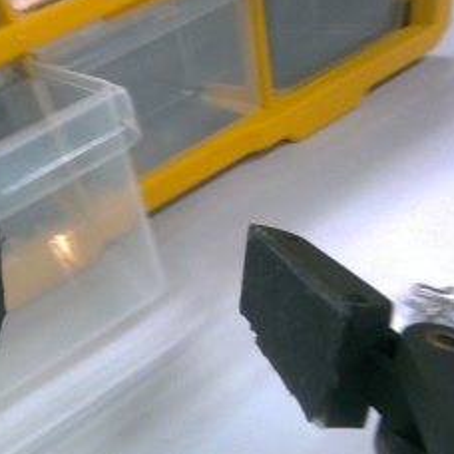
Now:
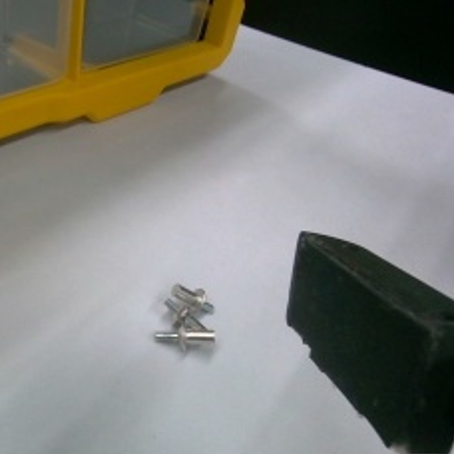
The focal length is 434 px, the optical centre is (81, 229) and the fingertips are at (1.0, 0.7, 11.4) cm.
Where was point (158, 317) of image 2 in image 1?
[402, 318]
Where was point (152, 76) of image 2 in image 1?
[353, 80]
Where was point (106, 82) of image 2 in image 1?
[302, 101]
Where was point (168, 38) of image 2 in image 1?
[364, 36]
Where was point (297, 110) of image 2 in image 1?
out of view
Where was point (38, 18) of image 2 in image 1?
[224, 62]
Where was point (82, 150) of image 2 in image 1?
[288, 170]
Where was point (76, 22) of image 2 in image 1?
[261, 56]
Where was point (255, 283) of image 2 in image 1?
out of view
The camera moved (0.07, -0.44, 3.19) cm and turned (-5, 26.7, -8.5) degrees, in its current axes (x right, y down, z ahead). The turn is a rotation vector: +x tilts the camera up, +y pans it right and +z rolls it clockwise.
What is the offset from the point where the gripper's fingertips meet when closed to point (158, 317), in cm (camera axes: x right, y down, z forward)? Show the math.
In image 1: (402, 318)
Lens distortion: small
With the camera's turn undone = (402, 318) rotated by (5, -26.7, 8.5) degrees = (144, 290)
Shift in y = 290 − 317 = -27 px
Pixels from centre = 290 − 229 = 61 px
Depth = (focal length × move down − pixels from centre × move ahead) ÷ shift = (434 × (-0.44) − 61 × 3.19) ÷ (-27) = (-190.96 − 194.59) ÷ (-27) = -385.55 ÷ (-27) = 14.3 cm
Right of the camera = (x − centre x) × depth ÷ focal length = (158 − 81) × 14.3 ÷ 434 = 2.5 cm
Down from the camera = (y − centre y) × depth ÷ focal length = (317 − 229) × 14.3 ÷ 434 = 2.9 cm
From the fingertips = (right, down, depth) − fingertips = (2.5, 2.9, 14.3) − (1.0, 0.7, 11.4) = (1.5, 2.2, 2.9) cm
Between the fingers? no
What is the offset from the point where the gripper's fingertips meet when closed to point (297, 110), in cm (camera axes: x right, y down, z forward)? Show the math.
In image 1: out of view, so can't triangulate
Estimated depth ≈ 28.3 cm
Right of the camera = (x − centre x) × depth ÷ focal length = (297 − 81) × 28.3 ÷ 434 = 14.1 cm
Down from the camera = (y − centre y) × depth ÷ focal length = (110 − 229) × 28.3 ÷ 434 = -7.8 cm
From the fingertips = (right, down, depth) − fingertips = (14.1, -7.8, 28.3) − (1.0, 0.7, 11.4) = (13.1, -8.5, 16.9) cm
Between the fingers? no
